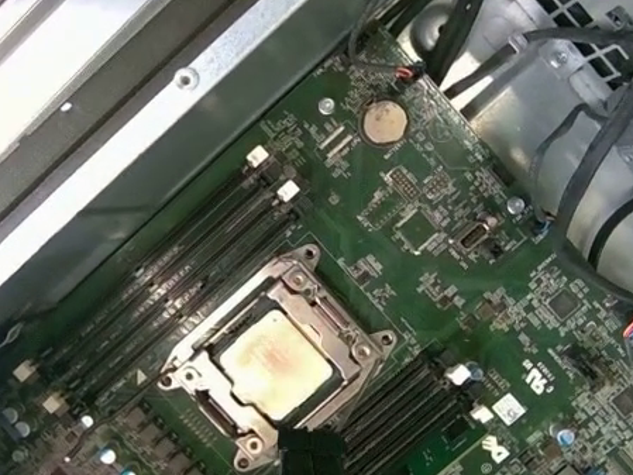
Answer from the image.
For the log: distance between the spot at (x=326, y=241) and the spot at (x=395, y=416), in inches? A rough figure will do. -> 4 in
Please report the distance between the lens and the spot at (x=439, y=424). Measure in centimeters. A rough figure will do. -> Roughly 27 cm from the viewpoint.
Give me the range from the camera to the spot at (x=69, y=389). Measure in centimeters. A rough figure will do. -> About 26 cm.
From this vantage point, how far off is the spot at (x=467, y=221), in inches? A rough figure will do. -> 11 in, roughly.
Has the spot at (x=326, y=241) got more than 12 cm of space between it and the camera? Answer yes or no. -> Yes
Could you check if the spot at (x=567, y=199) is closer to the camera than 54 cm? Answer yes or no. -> Yes
